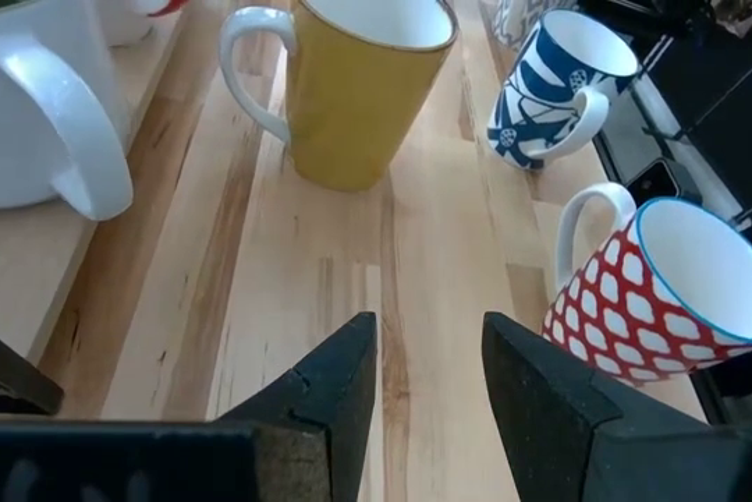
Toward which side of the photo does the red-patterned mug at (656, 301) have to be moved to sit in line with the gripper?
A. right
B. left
B
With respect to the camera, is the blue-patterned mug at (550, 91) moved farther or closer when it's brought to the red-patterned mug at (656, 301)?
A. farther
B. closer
B
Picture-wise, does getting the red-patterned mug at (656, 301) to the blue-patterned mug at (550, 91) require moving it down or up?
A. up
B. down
A
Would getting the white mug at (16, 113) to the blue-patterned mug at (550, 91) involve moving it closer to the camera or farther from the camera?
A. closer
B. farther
B
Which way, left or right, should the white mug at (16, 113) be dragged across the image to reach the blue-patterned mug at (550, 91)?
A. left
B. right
B
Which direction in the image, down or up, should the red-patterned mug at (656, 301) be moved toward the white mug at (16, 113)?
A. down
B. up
B
